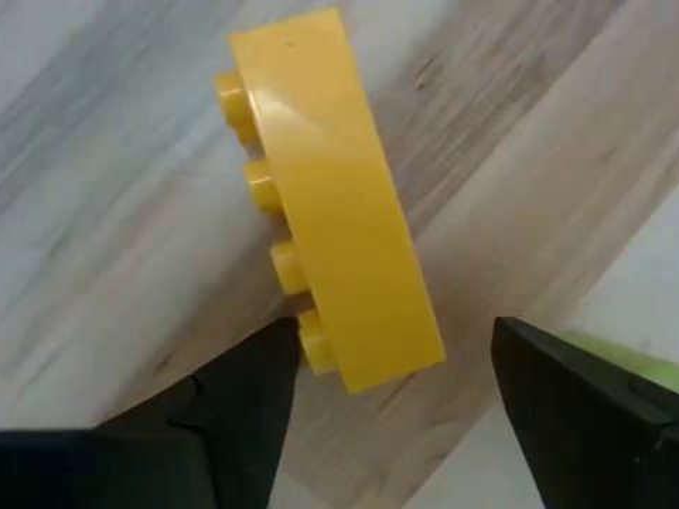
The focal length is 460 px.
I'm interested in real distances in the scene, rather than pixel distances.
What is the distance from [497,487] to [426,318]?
66 mm

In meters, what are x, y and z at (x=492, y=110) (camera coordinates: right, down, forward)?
(0.035, -0.033, 0.104)

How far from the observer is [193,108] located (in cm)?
9.8

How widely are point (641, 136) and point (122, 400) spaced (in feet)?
0.443

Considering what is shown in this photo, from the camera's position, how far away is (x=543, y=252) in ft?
0.352

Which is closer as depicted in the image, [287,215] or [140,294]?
[287,215]

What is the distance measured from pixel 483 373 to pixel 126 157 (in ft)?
0.306

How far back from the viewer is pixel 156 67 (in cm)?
9.6

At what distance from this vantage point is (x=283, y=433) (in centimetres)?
9.3

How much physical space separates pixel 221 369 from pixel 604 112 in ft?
0.337

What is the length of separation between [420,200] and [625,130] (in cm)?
5.4

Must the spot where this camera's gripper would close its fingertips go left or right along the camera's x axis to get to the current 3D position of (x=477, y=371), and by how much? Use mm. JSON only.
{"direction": "right", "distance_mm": 18}

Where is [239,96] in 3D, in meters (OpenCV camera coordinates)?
(-0.015, -0.025, 0.072)

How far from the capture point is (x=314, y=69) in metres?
0.069

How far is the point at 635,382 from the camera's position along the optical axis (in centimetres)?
7.0

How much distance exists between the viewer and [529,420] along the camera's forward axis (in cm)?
8.6

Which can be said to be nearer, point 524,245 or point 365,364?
point 365,364

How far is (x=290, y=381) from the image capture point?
3.85 inches

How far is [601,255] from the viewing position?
109 mm

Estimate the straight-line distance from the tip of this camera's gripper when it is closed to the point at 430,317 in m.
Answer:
0.038

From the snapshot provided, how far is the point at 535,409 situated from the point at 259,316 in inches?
2.34

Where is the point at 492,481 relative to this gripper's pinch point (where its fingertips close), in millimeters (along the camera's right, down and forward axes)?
(23, 36, 2)

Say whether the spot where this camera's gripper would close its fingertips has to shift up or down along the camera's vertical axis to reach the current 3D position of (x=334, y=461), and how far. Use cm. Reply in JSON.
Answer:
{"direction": "down", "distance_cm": 2.8}

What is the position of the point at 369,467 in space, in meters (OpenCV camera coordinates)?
(0.007, 0.050, 0.107)
